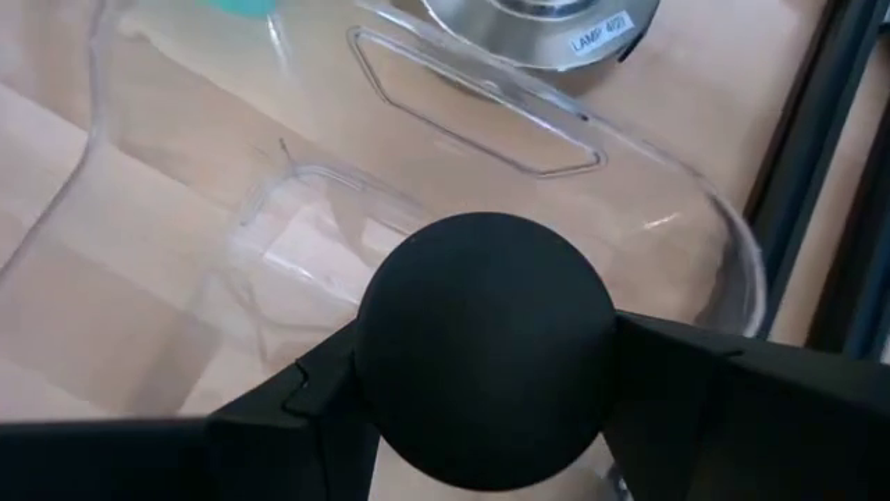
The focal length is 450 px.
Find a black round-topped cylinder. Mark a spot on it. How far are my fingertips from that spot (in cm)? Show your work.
Where the fingertips would meet: pixel (487, 325), depth ≈ 10.9 cm
Black round-topped cylinder: pixel (487, 322), depth ≈ 7.7 cm
Forward = object depth − fingertip depth = 7.7 − 10.9 = -3.2 cm
Right of the fingertips ≈ -0.3 cm
Down from the fingertips ≈ -0.6 cm
Distance = √(forward² + right² + down²) = √((-3.2)² + (-0.3)² + (-0.6)²) = 3.3 cm
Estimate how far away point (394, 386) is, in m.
0.07
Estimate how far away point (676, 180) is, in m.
0.23
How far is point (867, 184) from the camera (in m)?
0.24
